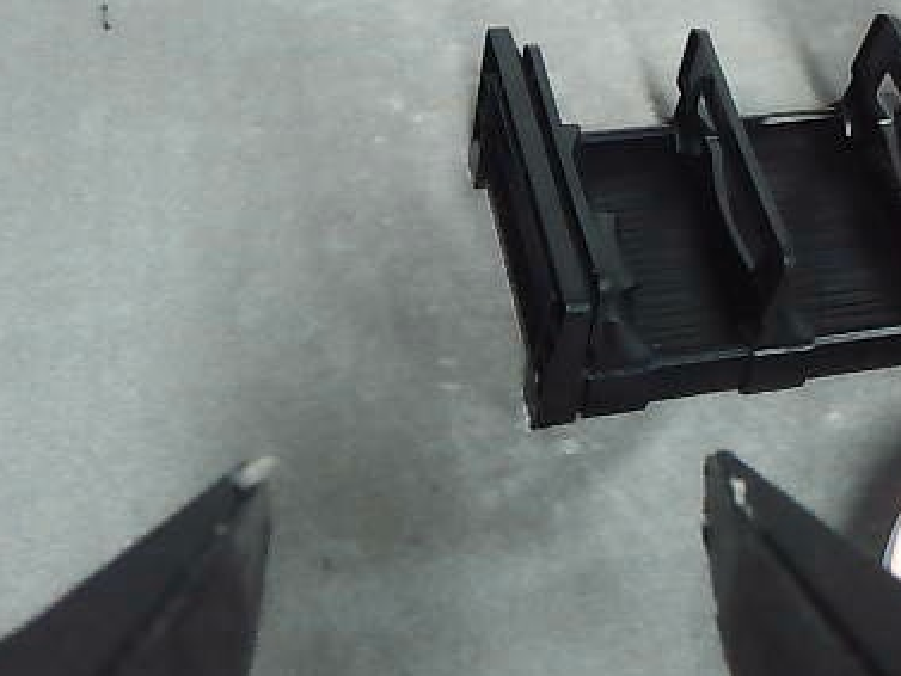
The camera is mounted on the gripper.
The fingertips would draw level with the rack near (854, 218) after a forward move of 31 centimeters.
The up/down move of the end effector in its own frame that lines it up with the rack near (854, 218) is 8 centimeters down.
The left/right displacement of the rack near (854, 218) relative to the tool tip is 15 centimeters right.
